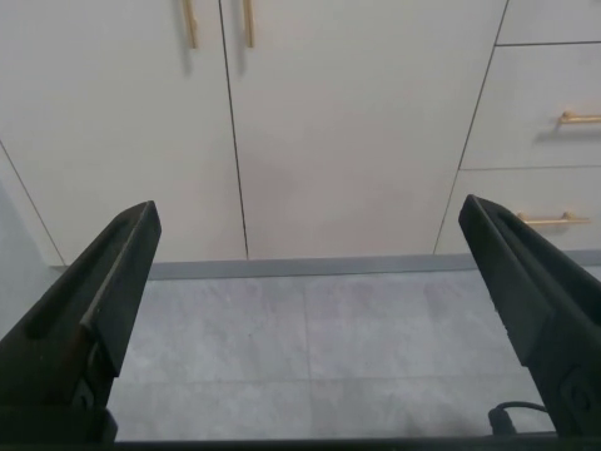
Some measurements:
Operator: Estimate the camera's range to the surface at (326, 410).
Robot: approx. 76.2cm
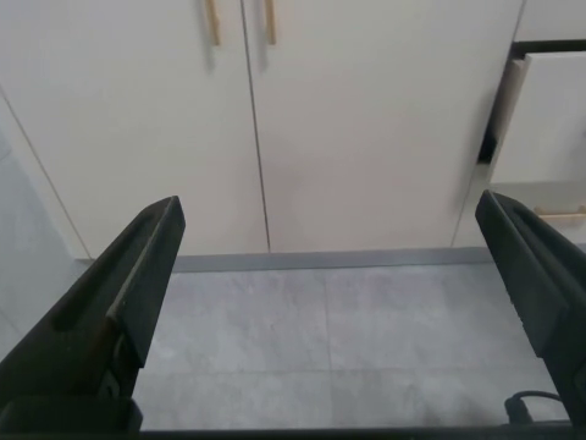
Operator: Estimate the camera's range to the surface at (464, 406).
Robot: approx. 73.6cm
